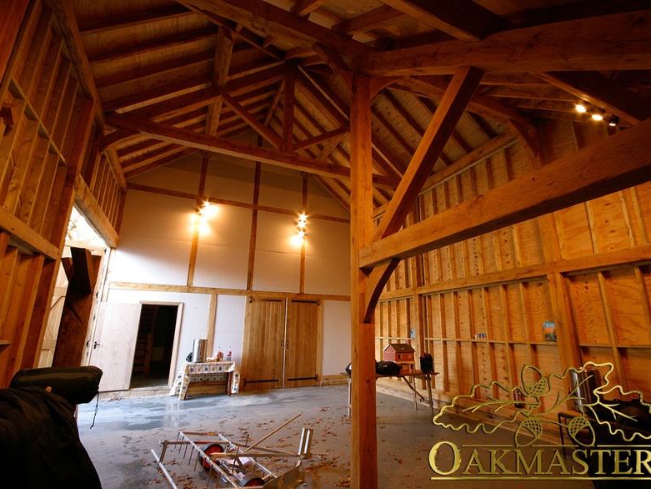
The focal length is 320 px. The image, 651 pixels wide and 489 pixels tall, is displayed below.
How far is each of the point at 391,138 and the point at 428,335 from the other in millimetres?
4474

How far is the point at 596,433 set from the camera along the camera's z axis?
2.44m

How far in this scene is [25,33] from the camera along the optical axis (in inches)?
112

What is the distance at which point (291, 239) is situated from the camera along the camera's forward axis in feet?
31.6

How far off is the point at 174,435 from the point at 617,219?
6.46 meters

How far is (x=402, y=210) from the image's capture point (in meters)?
2.76

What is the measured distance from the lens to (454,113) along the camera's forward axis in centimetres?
254

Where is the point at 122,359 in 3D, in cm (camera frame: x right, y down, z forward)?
(-450, 255, 724)

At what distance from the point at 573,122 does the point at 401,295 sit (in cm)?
473

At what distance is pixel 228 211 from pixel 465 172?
614 centimetres

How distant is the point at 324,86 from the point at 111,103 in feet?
13.5

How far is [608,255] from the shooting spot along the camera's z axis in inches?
150

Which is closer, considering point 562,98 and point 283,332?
point 562,98

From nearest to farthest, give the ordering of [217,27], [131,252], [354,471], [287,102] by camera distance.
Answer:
[354,471]
[217,27]
[287,102]
[131,252]

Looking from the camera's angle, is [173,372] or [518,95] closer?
[518,95]

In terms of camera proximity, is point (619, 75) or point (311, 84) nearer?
point (619, 75)

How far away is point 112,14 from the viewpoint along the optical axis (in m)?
4.01

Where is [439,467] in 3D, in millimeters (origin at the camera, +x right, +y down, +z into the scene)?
(1247, 2430, 3475)

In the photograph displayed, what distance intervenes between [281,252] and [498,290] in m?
5.86

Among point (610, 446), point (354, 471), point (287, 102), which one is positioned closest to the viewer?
point (610, 446)

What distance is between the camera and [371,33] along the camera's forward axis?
406cm

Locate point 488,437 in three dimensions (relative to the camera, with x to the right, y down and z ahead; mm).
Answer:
(2296, 2723, 4485)

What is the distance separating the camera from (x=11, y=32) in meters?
2.52
